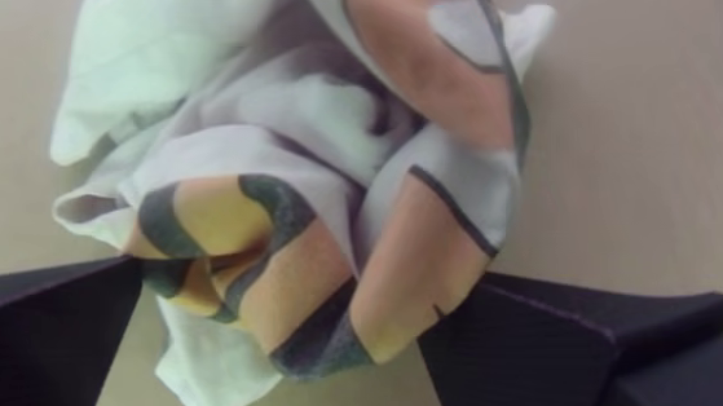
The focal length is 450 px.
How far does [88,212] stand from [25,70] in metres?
0.160

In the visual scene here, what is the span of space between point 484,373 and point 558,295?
0.021 meters

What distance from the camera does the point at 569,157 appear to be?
275mm

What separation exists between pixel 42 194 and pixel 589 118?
1.219 ft

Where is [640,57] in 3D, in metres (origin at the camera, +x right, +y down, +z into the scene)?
(0.248, -0.112, 0.315)

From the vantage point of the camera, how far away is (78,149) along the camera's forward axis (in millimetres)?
208

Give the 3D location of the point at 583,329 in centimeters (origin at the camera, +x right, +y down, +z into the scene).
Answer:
(3.2, 1.8, 5.6)

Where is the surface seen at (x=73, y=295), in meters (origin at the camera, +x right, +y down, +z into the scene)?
(-0.051, 0.018, 0.068)

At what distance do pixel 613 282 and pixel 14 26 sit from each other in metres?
0.483

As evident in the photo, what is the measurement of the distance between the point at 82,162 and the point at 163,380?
143 millimetres

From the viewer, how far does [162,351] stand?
0.695ft

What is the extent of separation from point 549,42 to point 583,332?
0.305 metres

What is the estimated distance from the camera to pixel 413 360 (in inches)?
9.00

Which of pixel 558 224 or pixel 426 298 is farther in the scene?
pixel 558 224

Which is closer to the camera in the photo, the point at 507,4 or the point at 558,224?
the point at 558,224

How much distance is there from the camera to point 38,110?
0.793ft

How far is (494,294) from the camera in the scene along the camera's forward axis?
7.8cm

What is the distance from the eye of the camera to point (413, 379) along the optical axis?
0.738 ft

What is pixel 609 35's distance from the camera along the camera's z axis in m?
0.317

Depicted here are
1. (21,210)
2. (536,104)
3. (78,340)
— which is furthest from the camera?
(536,104)

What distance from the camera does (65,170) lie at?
0.233 meters

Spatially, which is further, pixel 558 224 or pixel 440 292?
pixel 558 224

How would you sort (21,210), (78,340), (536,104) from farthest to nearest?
(536,104) → (21,210) → (78,340)
